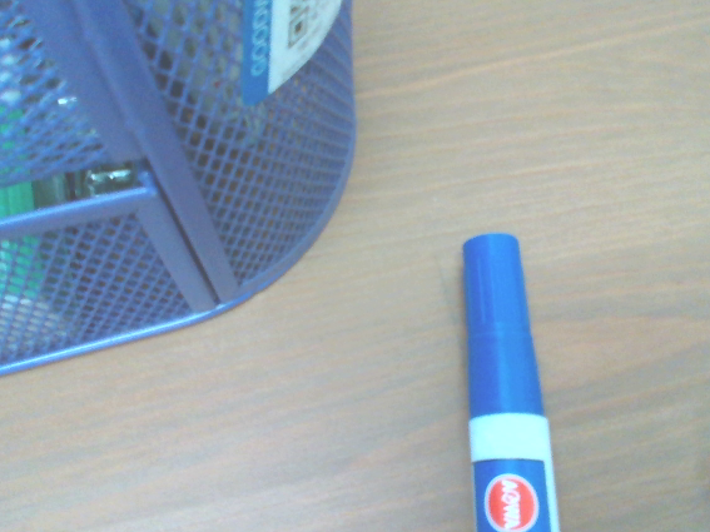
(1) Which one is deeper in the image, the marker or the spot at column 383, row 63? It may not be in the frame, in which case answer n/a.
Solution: When the spot at column 383, row 63 and the marker are compared by camera distance, the farther is the spot at column 383, row 63.
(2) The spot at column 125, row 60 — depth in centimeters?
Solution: The spot at column 125, row 60 sits 9.3 cm from the camera.
